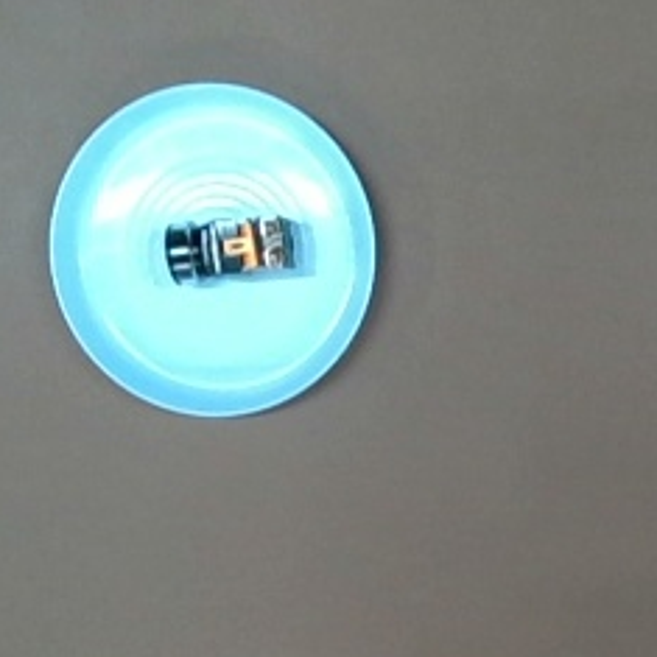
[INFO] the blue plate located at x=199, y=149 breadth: 0.18 meters
